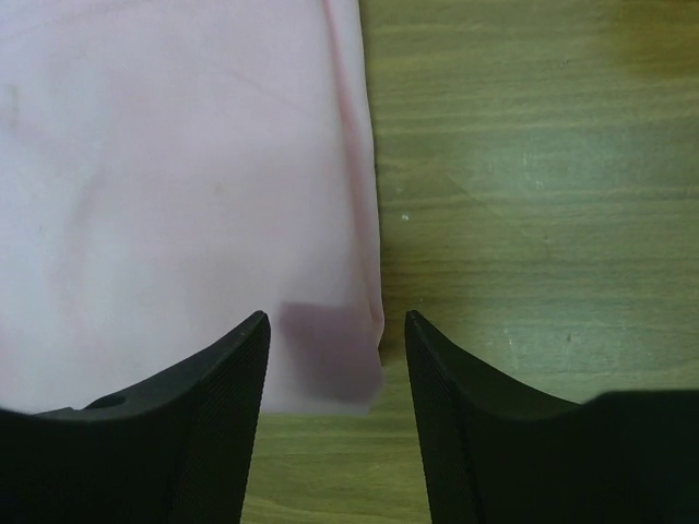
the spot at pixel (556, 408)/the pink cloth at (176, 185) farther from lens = the pink cloth at (176, 185)
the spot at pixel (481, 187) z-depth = 16.5 cm
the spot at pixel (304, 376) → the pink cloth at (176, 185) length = 9.9 cm
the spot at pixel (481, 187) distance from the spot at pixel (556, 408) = 10.8 cm
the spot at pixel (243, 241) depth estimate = 18.0 cm
